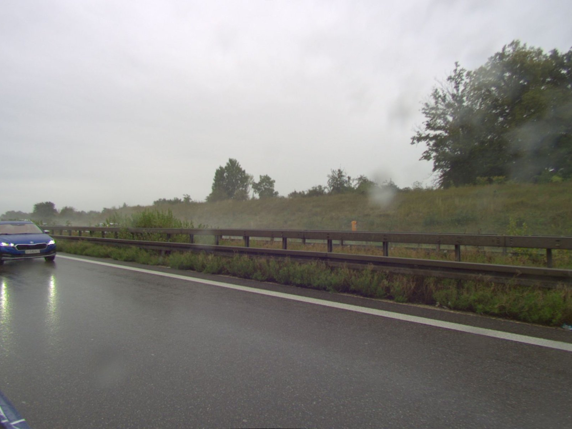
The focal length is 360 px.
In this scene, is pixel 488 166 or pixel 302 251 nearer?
pixel 302 251

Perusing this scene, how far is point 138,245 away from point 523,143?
4459cm

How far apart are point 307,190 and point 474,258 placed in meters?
42.8

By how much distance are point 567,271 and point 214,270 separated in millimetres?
7330

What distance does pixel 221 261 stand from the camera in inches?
378

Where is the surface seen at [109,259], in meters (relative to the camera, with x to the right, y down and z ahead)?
(-7.02, 1.75, 13.87)

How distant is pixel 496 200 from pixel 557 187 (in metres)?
4.87

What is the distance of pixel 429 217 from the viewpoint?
30.1 meters

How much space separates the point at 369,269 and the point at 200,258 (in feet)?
16.8

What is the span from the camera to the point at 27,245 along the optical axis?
12076 millimetres

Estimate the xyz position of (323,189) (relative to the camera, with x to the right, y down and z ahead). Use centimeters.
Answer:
(498, -332, 4854)

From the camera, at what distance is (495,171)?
146ft

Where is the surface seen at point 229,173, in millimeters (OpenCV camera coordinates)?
(-12246, -8580, 76507)

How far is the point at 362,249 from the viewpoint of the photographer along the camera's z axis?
9.29 m

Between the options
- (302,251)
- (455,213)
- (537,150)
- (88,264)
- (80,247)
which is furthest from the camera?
(537,150)

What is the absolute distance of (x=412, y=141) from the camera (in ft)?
160

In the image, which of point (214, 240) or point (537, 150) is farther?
point (537, 150)

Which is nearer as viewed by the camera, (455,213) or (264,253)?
(264,253)

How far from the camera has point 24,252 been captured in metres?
12.0

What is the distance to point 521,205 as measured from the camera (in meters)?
29.2

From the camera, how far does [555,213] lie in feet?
87.1

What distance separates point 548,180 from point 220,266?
1386 inches

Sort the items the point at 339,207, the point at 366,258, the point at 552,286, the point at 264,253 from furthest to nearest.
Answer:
the point at 339,207, the point at 264,253, the point at 366,258, the point at 552,286
